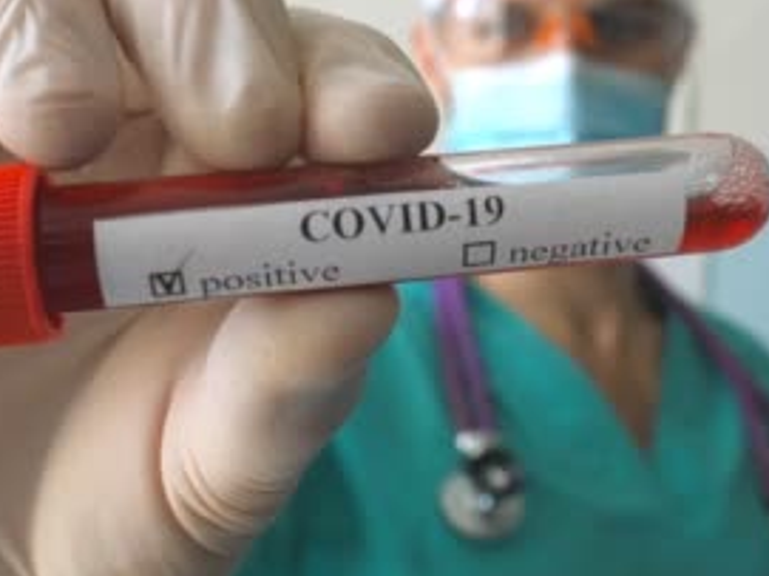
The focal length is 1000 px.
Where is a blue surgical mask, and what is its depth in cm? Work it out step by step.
Pixel: (551, 103)
Opposite edges: (449, 109), (668, 97)
Span in pixels = √((668 - 449)² + (109 - 97)²) = 219 px
Physical span ≈ 12.7 cm
Depth = focal length · physical span / span in pixels = 1000 · 12.7 / 219 = 58.0 cm
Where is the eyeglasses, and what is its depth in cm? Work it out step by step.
Pixel: (560, 26)
Opposite edges: (435, 26), (688, 26)
Span in pixels = 688 - 435 = 253 px
Physical span ≈ 15.3 cm
Depth = focal length · physical span / span in pixels = 1000 · 15.3 / 253 = 60.5 cm
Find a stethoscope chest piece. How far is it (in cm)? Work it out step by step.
Pixel: (483, 489)
Opposite edges: (478, 432), (489, 540)
Span in pixels = √((489 - 478)² + (540 - 432)²) = 109 px
Physical span ≈ 5.4 cm
Depth = focal length · physical span / span in pixels = 1000 · 5.4 / 109 = 49.5 cm
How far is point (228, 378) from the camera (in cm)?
34.9
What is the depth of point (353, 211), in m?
0.306
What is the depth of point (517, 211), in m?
0.314
